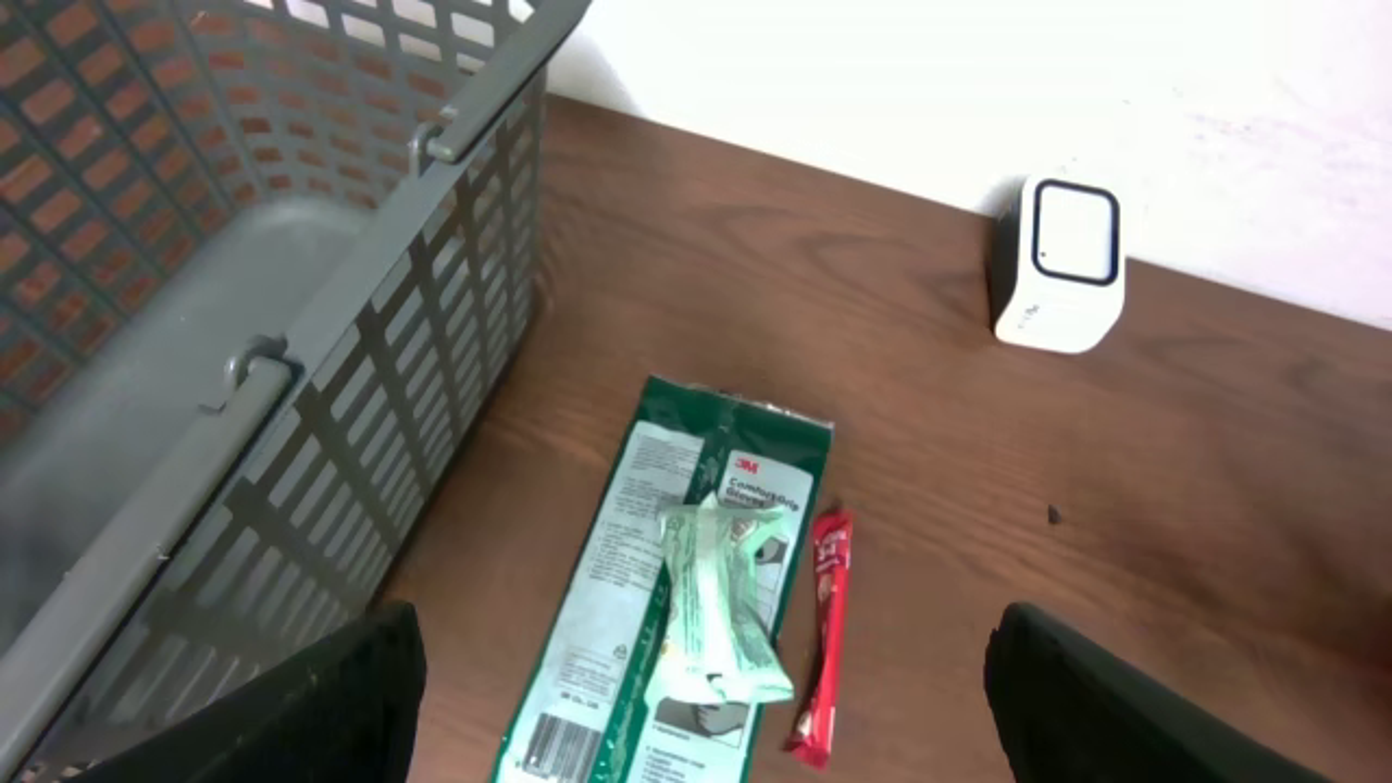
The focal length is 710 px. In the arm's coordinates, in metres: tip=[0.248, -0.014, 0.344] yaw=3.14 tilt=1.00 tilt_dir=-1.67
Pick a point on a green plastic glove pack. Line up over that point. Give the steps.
Green plastic glove pack: pixel (636, 714)
Where the gripper would land: (599, 772)
Offset right in the image ≈ 0.018 m
Offset up in the image ≈ 0.029 m
Image right, in the arm's axes = (cos(yaw), sin(yaw)) = (cos(3.14), sin(3.14)) = (-1.000, 0.002)
Image up, in the arm's axes = (-sin(yaw), cos(yaw)) = (-0.002, -1.000)
Move = offset right · image right + offset up · image up = 0.018 · (-1.000, 0.002) + 0.029 · (-0.002, -1.000) = (-0.018, -0.029) m
New position = tip + move = (0.248, -0.014) + (-0.018, -0.029) = (0.230, -0.043) m
Length of the move = √((-0.018)² + (-0.029)²) = 0.034 m
Lined up to begin with (within 0.02 m)? 0.034 ≥ 0.02, so no
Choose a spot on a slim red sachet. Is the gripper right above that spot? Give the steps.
Slim red sachet: pixel (810, 742)
Where the gripper would land: (599, 772)
Offset right in the image ≈ 0.117 m
Offset up in the image ≈ 0.015 m
Image right, in the arm's axes = (cos(yaw), sin(yaw)) = (cos(3.14), sin(3.14)) = (-1.000, 0.002)
Image up, in the arm's axes = (-sin(yaw), cos(yaw)) = (-0.002, -1.000)
Move = offset right · image right + offset up · image up = 0.117 · (-1.000, 0.002) + 0.015 · (-0.002, -1.000) = (-0.117, -0.015) m
New position = tip + move = (0.248, -0.014) + (-0.117, -0.015) = (0.131, -0.029) m
Length of the move = √((-0.117)² + (-0.015)²) = 0.118 m
Lined up (within 0.02 m)? 0.118 ≥ 0.02, so no
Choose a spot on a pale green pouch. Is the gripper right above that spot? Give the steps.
Pale green pouch: pixel (718, 662)
Where the gripper would land: (599, 772)
Offset right in the image ≈ 0.059 m
Offset up in the image ≈ 0.053 m
Image right, in the arm's axes = (cos(yaw), sin(yaw)) = (cos(3.14), sin(3.14)) = (-1.000, 0.002)
Image up, in the arm's axes = (-sin(yaw), cos(yaw)) = (-0.002, -1.000)
Move = offset right · image right + offset up · image up = 0.059 · (-1.000, 0.002) + 0.053 · (-0.002, -1.000) = (-0.059, -0.053) m
New position = tip + move = (0.248, -0.014) + (-0.059, -0.053) = (0.189, -0.067) m
Length of the move = √((-0.059)² + (-0.053)²) = 0.079 m
Lined up (within 0.02 m)? 0.079 ≥ 0.02, so no
